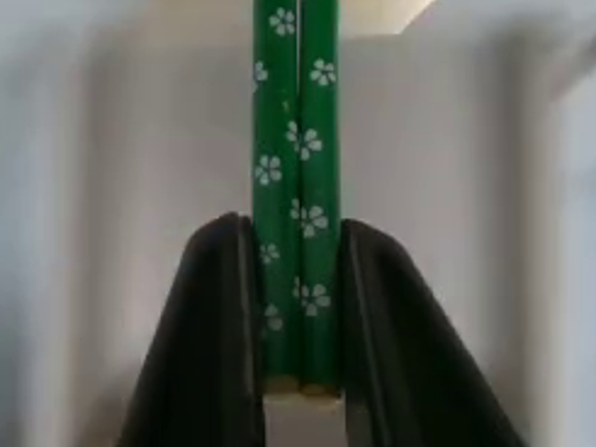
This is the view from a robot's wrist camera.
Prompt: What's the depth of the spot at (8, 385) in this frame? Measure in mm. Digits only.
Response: 1060

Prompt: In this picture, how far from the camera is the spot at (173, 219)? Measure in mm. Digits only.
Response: 691

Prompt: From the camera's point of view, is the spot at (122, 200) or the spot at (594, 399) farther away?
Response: spot at (594, 399)

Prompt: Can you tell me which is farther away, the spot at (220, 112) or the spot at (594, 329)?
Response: spot at (594, 329)

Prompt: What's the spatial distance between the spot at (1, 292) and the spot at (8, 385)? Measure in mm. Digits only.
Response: 128

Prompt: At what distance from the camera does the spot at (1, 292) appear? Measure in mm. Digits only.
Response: 1073

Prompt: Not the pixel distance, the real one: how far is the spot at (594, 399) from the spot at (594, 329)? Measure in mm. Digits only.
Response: 91

